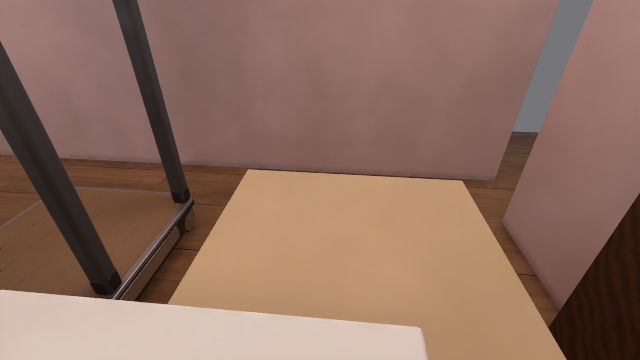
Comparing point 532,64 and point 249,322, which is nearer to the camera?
point 249,322

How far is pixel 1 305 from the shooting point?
0.371 feet

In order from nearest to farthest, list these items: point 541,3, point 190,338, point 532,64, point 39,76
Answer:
point 190,338 → point 541,3 → point 532,64 → point 39,76

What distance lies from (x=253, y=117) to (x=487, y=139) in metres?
1.145

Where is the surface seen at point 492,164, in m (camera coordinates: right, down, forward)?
(0.867, -0.078, 1.517)

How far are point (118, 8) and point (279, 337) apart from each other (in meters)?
1.013

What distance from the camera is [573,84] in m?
0.917

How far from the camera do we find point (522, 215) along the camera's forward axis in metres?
1.138

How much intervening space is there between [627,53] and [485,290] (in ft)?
2.714

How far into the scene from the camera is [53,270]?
86.5 centimetres

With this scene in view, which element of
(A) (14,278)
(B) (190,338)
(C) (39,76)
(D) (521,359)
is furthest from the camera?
(C) (39,76)

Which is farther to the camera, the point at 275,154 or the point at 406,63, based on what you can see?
the point at 275,154

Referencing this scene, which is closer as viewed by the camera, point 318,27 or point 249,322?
point 249,322

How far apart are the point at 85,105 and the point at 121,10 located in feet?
3.331

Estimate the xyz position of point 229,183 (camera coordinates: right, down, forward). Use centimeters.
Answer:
(-45.8, 1.8, 152.8)

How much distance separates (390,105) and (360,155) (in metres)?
0.293

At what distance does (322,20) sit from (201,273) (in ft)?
3.914

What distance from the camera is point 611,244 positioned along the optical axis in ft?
2.198

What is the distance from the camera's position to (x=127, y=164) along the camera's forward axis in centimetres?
169.0

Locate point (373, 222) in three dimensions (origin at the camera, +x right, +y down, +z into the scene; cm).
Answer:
(7.7, 6.1, 43.5)

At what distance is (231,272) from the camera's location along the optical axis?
0.356 m

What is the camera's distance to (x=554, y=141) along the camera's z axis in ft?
3.235

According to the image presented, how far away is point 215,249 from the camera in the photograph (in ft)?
1.271
